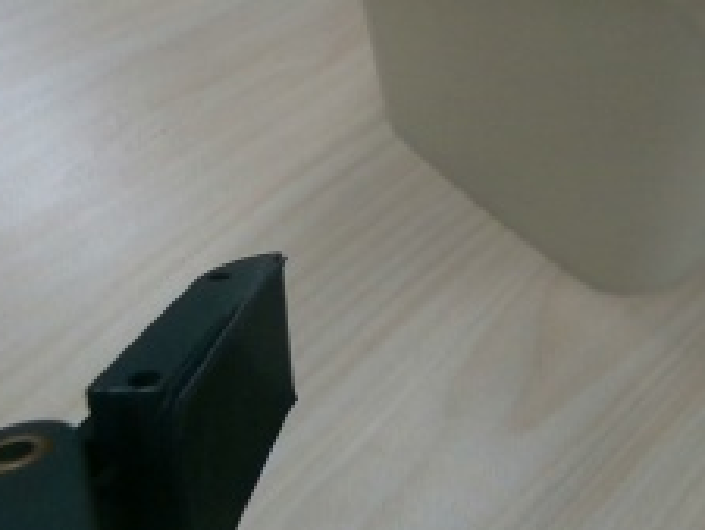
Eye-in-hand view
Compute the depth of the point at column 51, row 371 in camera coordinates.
Estimated at 23.3 cm.

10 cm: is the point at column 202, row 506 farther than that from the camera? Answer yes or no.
no

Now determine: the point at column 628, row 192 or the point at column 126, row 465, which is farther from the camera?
The farther one is the point at column 628, row 192.

